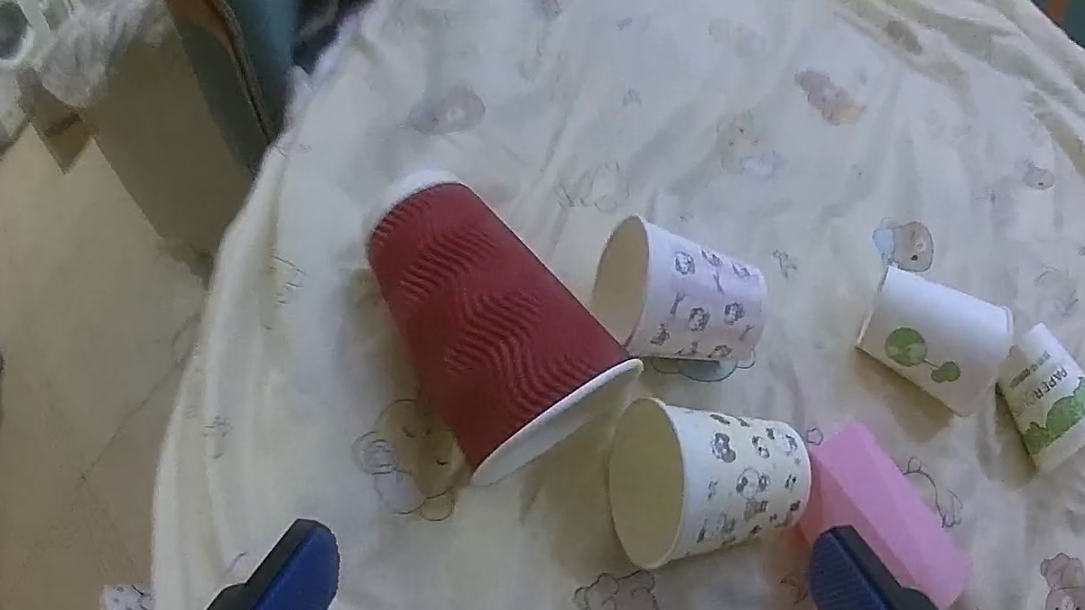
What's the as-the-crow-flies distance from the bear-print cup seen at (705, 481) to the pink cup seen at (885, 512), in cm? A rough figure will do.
It comes to 9 centimeters.

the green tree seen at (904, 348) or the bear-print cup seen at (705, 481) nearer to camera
The bear-print cup is nearer.

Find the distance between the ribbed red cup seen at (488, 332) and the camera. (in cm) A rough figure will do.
Maybe 21 centimeters.

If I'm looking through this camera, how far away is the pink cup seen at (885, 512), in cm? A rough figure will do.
Depth: 21 centimeters.

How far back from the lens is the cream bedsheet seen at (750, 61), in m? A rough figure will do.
About 0.43 meters from the camera.

